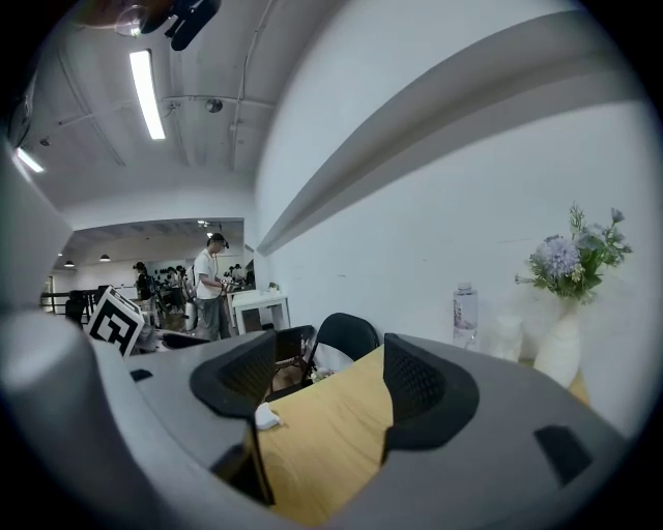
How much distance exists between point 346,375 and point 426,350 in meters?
0.42

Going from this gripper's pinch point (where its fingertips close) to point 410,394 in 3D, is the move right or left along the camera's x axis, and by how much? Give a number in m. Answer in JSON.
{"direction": "right", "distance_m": 0.046}

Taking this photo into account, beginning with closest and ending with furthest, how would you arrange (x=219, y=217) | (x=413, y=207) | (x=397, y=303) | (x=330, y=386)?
(x=330, y=386) → (x=413, y=207) → (x=397, y=303) → (x=219, y=217)

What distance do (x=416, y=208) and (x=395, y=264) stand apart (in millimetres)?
209

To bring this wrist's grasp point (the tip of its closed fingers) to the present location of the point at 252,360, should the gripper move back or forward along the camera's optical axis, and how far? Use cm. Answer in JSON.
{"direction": "back", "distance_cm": 4.2}

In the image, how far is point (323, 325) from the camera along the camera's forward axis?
846 mm

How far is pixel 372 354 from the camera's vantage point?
0.47 meters

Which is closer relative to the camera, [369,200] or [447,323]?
[447,323]

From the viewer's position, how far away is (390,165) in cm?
52.0

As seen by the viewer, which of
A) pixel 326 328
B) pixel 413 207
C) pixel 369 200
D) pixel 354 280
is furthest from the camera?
pixel 326 328

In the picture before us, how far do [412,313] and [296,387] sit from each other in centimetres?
71.2

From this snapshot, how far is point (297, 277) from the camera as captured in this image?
136.7 cm

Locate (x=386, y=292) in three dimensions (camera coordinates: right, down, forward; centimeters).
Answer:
(21.6, 13.0, 58.2)

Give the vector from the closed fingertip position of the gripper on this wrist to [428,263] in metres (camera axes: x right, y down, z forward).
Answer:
(0.309, -0.040, 0.336)

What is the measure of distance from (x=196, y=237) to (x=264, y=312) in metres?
3.11

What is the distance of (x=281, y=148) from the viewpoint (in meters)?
1.13

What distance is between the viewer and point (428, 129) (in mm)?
371

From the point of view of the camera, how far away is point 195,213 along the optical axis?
212.9 cm

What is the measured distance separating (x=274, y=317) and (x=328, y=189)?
2.06m

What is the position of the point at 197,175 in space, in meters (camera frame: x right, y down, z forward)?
(-2.455, -1.536, 2.131)

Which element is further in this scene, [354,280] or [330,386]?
[354,280]

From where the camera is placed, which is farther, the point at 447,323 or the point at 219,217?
the point at 219,217

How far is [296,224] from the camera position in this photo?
1.31 meters

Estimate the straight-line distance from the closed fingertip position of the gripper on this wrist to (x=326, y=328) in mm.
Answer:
783

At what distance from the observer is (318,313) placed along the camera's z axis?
3.539ft

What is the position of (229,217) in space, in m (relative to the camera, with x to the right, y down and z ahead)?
(-1.857, -0.754, 2.508)

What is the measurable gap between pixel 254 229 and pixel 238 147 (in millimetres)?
1459
